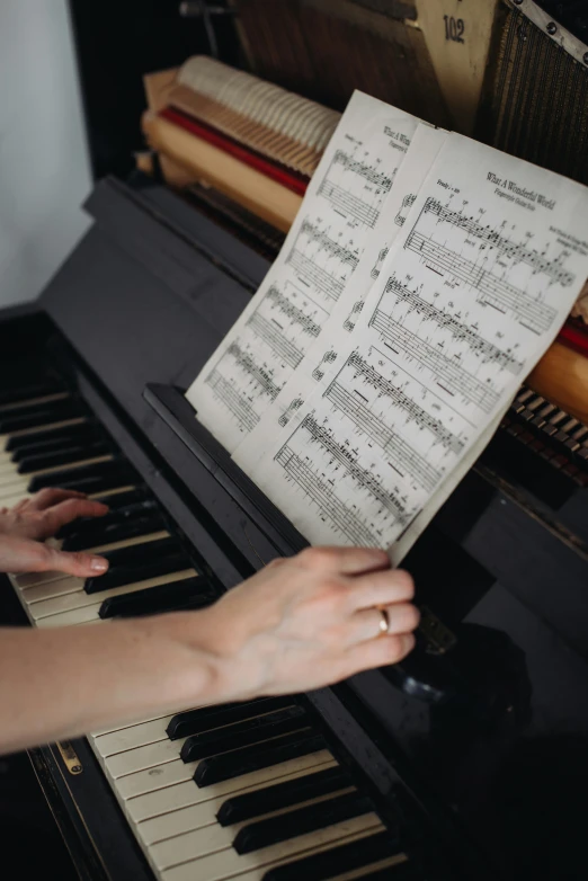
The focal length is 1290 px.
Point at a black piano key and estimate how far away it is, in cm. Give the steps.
Position in the image: (301, 821)
Edges: (233, 844), (371, 799)
Size in the image = sqrt((371 - 233)^2 + (844 - 799)^2) = 145 px
Real size: about 9.0 cm
Depth = focal length * real size / size in the image = 1290 * 9.0 / 145 = 80.1 cm
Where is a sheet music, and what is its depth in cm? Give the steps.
Position in the image: (304, 272)
Edges: (216, 437), (392, 109)
Size in the image = sqrt((392 - 216)^2 + (437 - 109)^2) = 372 px
Real size: about 26.9 cm
Depth = focal length * real size / size in the image = 1290 * 26.9 / 372 = 93.3 cm
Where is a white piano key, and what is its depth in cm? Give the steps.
Position in the image: (229, 861)
Edges: (152, 861), (380, 825)
Size in the image = sqrt((380 - 152)^2 + (861 - 825)^2) = 231 px
Real size: about 14.2 cm
Depth = focal length * real size / size in the image = 1290 * 14.2 / 231 = 79.3 cm
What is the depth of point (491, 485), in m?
0.81
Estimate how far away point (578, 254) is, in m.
0.75
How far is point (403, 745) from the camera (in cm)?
80.7
